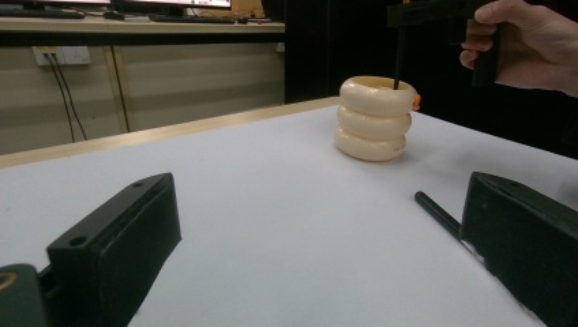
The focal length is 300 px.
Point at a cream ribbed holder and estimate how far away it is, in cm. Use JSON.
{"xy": [375, 117], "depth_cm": 37.8}
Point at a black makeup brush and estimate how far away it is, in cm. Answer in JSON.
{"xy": [436, 213], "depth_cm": 30.0}
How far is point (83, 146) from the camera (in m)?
0.441
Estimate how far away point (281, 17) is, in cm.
205.3
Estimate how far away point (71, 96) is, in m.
1.214
